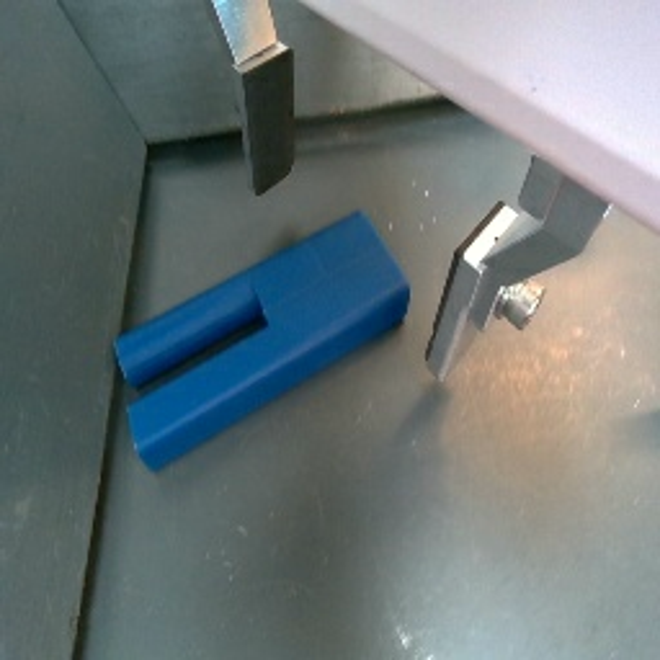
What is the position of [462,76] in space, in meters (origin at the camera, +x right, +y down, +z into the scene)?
(0.023, -0.032, 0.067)

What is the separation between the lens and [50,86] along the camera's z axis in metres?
0.163

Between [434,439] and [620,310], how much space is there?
0.289ft

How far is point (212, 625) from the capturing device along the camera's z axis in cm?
11.3

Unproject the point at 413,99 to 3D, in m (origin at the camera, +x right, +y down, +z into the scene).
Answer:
(0.046, -0.088, 0.203)

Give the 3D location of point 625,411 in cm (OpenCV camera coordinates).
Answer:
(10.4, 2.0, 13.8)

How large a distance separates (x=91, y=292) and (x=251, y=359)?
0.063 m

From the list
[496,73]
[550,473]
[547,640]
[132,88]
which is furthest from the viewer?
[132,88]

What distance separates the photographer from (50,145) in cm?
15.3

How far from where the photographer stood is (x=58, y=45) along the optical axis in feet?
0.570

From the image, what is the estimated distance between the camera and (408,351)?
0.151m

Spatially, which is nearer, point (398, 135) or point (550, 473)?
point (550, 473)

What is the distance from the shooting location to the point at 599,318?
6.10 inches

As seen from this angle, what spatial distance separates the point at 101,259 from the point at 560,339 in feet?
0.577

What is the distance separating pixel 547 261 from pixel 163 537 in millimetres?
122

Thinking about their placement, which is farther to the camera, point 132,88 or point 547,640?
point 132,88

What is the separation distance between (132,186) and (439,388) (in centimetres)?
14.5

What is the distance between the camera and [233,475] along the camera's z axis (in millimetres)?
132

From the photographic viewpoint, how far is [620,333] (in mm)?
152

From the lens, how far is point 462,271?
0.361 ft

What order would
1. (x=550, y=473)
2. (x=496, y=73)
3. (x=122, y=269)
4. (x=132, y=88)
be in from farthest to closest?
(x=132, y=88) > (x=122, y=269) > (x=550, y=473) > (x=496, y=73)

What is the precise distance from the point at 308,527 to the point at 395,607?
3.0 centimetres

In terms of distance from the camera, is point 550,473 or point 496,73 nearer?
point 496,73
